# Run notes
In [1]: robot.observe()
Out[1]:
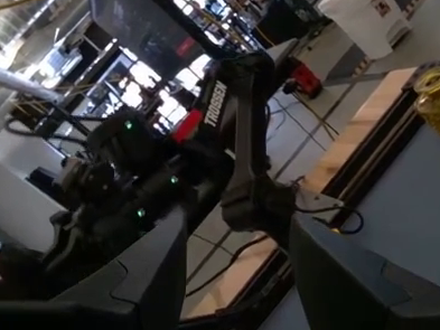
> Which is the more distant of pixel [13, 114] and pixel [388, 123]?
Pixel [13, 114].
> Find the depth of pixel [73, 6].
172.6 inches.
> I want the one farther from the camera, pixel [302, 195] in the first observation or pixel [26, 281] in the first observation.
Pixel [302, 195] in the first observation.
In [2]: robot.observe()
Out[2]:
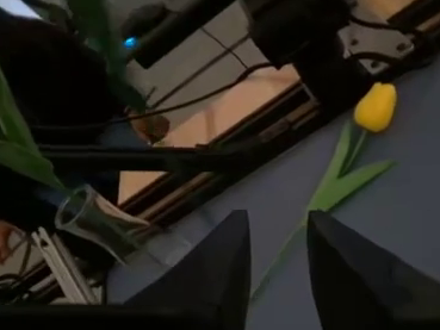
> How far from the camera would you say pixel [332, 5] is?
13.3 inches.
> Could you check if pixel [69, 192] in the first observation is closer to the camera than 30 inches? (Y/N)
Y.
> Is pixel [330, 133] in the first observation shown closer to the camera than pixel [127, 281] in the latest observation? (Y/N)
N.
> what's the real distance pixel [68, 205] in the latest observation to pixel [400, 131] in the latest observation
12.3 inches.
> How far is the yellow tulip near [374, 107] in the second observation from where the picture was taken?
13.5 inches.
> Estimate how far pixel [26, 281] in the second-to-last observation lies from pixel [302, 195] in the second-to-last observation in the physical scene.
17.6 inches.
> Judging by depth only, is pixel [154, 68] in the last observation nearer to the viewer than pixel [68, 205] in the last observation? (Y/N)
N.
